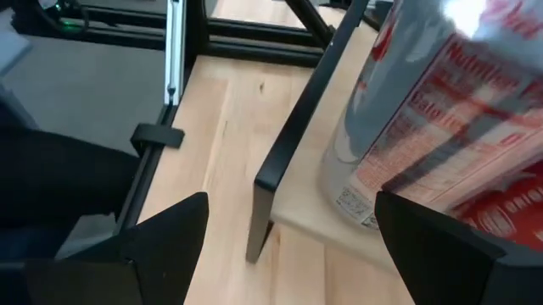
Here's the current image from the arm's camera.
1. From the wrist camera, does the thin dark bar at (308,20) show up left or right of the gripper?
right
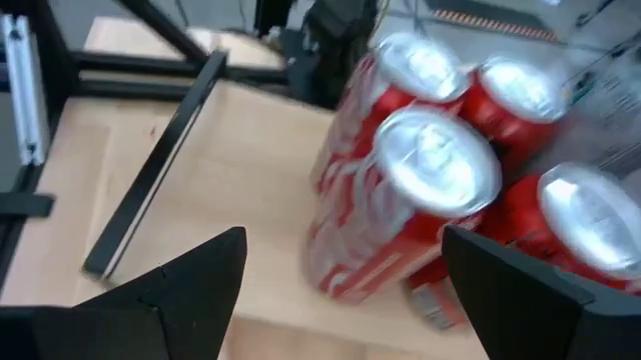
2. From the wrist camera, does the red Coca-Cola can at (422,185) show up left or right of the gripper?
right
